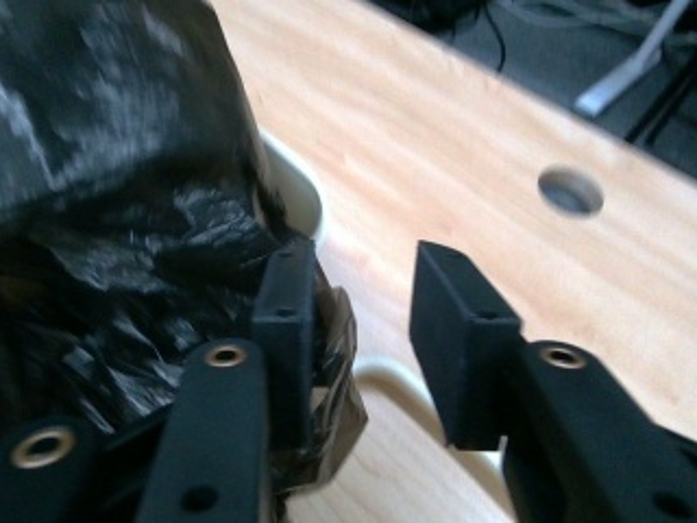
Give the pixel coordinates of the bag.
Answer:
[20,219]

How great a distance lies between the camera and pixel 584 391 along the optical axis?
0.210ft

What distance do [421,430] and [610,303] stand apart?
0.157 metres

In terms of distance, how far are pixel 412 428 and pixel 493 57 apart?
159.7 centimetres

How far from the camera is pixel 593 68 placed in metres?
1.608

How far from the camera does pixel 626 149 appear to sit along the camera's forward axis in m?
0.409

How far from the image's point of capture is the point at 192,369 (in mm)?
65

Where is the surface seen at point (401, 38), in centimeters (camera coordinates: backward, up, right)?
(-46.9, 22.0, 5.2)

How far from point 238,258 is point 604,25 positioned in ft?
6.910

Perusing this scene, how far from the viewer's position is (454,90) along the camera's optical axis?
430mm

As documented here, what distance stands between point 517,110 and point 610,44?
63.99 inches

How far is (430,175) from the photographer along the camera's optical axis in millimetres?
364

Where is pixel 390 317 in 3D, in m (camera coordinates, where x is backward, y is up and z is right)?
(-0.291, -0.034, 0.025)

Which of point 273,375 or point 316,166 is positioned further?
point 316,166

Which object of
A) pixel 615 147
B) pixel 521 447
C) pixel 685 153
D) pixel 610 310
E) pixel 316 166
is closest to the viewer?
pixel 521 447

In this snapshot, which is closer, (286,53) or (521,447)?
(521,447)

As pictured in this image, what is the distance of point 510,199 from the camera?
0.360 metres

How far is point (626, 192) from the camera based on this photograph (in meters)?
0.379
